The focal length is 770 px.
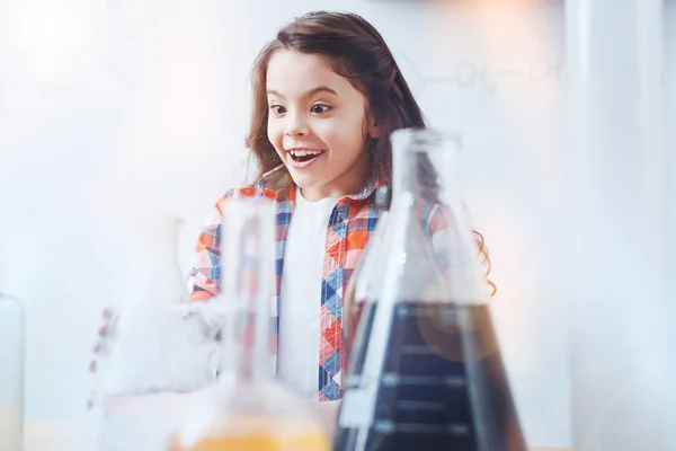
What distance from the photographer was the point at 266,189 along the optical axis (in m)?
0.91

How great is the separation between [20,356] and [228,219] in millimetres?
532

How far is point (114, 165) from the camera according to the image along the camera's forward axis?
0.96m

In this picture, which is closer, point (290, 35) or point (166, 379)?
point (166, 379)

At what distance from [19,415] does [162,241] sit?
1.37 ft

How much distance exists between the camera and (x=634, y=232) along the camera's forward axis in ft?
2.76

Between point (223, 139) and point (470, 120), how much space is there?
0.30m

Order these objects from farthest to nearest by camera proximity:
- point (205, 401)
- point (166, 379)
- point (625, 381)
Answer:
1. point (625, 381)
2. point (166, 379)
3. point (205, 401)

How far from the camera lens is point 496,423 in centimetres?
52

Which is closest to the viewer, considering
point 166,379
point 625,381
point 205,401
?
point 205,401

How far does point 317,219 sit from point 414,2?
281 millimetres

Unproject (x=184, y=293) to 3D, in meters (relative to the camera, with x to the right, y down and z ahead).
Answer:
(-0.13, 0.06, 0.63)

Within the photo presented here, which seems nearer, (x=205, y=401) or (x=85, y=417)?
(x=205, y=401)

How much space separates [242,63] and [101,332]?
1.38ft

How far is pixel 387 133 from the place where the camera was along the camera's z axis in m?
0.88

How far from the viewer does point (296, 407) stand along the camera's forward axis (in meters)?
0.51

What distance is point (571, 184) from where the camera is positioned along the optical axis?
0.88m

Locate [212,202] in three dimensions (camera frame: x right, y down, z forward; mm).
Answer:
(-152, -28, 935)

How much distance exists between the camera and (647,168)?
2.74 feet

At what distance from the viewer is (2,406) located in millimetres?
898

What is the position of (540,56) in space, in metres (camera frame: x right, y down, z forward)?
(0.24, -0.20, 0.90)

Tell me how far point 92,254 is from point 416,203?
1.74ft
